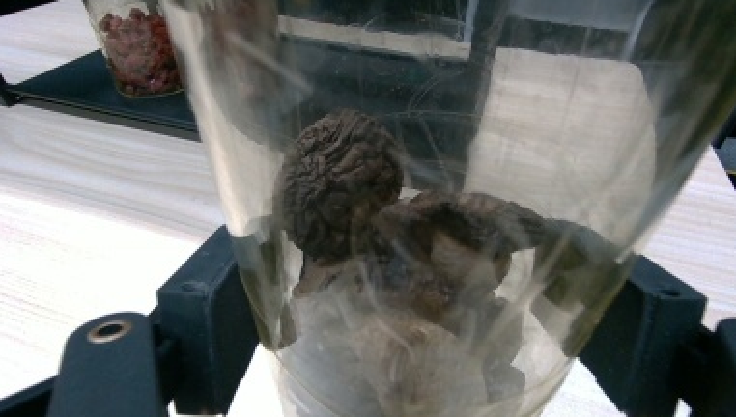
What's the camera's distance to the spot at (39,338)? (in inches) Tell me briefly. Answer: The spot at (39,338) is at a depth of 8 in.
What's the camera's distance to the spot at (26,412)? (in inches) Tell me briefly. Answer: The spot at (26,412) is at a depth of 2 in.
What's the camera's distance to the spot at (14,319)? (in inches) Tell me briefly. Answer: The spot at (14,319) is at a depth of 8 in.
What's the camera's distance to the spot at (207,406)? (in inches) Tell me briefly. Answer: The spot at (207,406) is at a depth of 3 in.
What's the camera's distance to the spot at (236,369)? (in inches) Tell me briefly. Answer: The spot at (236,369) is at a depth of 3 in.
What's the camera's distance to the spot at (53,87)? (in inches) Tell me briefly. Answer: The spot at (53,87) is at a depth of 14 in.
